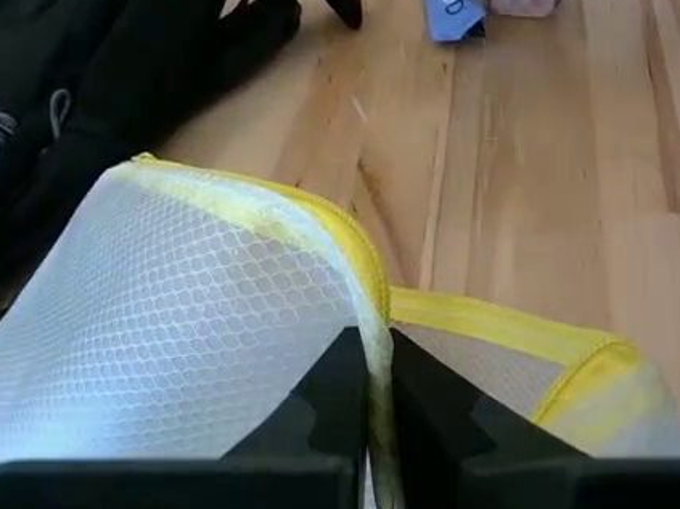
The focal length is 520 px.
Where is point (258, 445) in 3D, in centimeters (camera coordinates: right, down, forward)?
(-0.9, 2.2, 5.9)

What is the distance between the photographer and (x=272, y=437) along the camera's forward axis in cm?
6.2

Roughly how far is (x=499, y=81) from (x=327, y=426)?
33.5 centimetres

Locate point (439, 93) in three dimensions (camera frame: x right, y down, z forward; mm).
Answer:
(66, -107, 350)

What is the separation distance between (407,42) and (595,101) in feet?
0.449

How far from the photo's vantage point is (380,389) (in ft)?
0.286

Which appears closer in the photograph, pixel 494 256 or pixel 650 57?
pixel 494 256

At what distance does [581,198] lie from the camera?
0.291 metres

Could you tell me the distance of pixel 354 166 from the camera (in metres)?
0.322

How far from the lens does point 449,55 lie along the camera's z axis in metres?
0.371

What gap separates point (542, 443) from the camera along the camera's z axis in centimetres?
6.1

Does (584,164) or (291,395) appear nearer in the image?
(291,395)

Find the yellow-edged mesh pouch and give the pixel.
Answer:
(174, 333)

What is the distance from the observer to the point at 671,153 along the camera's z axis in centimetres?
30.1

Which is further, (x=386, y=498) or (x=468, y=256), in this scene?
(x=468, y=256)

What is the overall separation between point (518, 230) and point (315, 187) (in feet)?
0.390

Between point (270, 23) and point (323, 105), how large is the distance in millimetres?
84

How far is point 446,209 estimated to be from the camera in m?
0.297
